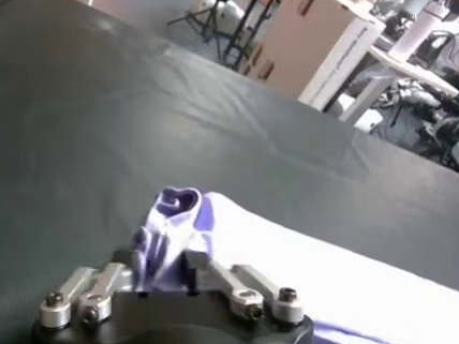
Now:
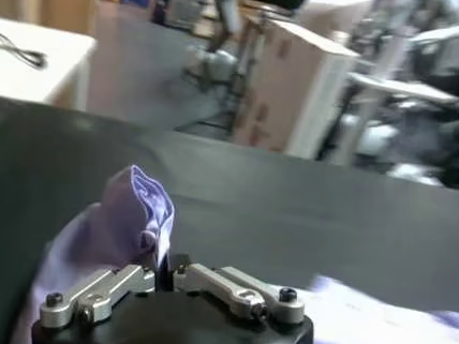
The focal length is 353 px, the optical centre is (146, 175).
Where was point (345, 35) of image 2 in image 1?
[370, 7]
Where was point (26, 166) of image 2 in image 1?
[33, 51]
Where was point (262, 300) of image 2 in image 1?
on the gripper
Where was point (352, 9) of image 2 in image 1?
out of view
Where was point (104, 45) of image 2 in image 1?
out of view
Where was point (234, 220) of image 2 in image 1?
[263, 160]
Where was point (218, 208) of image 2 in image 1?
[246, 144]
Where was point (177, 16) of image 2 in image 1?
out of view
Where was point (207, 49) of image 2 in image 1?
out of view
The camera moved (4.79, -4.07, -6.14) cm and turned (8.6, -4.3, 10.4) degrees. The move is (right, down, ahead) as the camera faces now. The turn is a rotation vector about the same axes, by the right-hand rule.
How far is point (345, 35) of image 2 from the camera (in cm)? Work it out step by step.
Match in image 1: (370, 7)
Lens distortion: small
With the camera's turn undone = (370, 7) rotated by (-8.6, 4.3, -10.4) degrees = (363, 23)
Shift in x = 363 - 345 = 18 px
Pixels from centre = 363 - 146 = 217 px
Depth = (focal length * move right - pixels from centre * move ahead) / shift = (353 * 4.79 - 217 * (-6.14)) / 18 = (1690.87 - (-1332.38)) / 18 = 3023.25 / 18 = 168.0 cm
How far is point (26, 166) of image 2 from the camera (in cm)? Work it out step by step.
Match in image 1: (33, 51)
Lens distortion: small
With the camera's turn undone = (33, 51) rotated by (-8.6, 4.3, -10.4) degrees = (50, 128)
Shift in y = 128 - 166 = -38 px
Pixels from centre = 128 - 175 = -47 px
Depth = (focal length * move down - pixels from centre * move ahead) / shift = (353 * (-4.07) - (-47) * (-6.14)) / (-38) = (-1436.71 - 288.58) / (-38) = -1725.29 / (-38) = 45.4 cm
